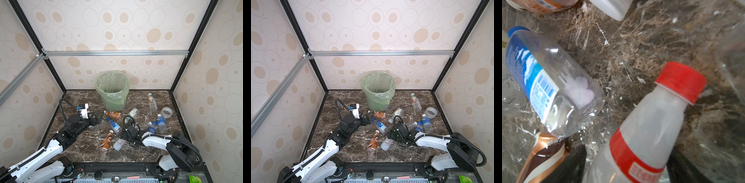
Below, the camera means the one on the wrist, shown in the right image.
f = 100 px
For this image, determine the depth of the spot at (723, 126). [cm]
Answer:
7.7 cm
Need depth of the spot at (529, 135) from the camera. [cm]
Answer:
22.9 cm
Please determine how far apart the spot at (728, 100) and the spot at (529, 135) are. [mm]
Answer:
335 mm
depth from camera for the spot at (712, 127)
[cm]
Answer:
8.0 cm
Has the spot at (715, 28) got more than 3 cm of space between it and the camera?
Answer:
yes
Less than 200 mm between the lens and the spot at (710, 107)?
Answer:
yes
